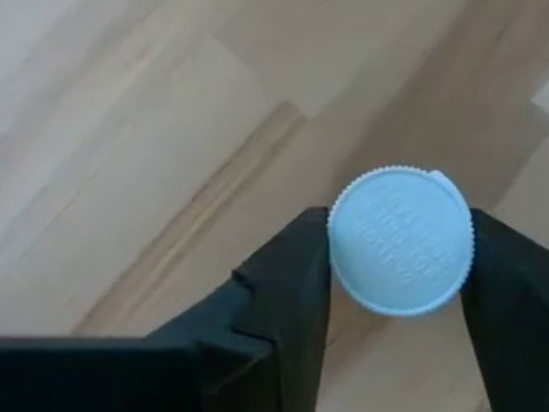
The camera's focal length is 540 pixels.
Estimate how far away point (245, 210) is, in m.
0.16
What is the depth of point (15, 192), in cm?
16.5
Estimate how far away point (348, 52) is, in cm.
16.2
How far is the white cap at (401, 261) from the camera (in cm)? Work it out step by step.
Real size ≈ 2.5 cm
Edges: (401, 167), (401, 315)
Size in the image = 315 - 167 = 148 px
Distance from the camera = focal length · real size / size in the image = 540 · 2.5 / 148 = 9.1 cm
